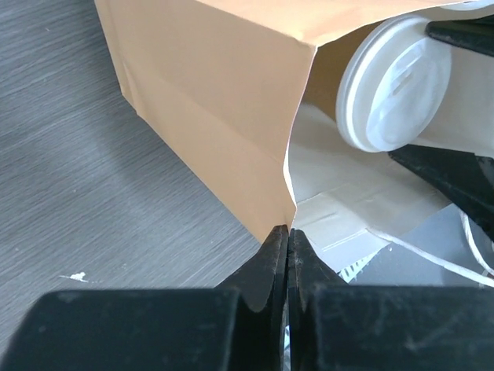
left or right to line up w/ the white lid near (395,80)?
right
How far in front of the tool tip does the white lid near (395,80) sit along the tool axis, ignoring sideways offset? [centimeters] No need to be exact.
10
